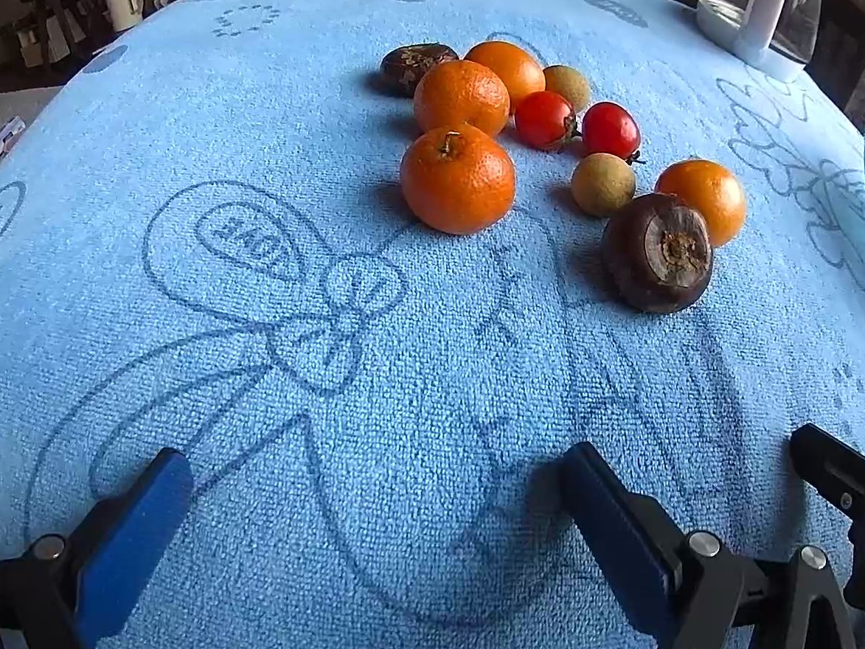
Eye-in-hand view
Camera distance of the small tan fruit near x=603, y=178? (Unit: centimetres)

roughly 14.7 centimetres

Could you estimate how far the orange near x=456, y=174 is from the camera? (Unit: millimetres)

roughly 133 millimetres

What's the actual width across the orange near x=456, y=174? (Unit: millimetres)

roughly 37 millimetres

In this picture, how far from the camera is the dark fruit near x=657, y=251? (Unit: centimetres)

roughly 12.4 centimetres

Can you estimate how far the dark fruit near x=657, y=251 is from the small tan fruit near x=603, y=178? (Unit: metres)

roughly 0.038 metres

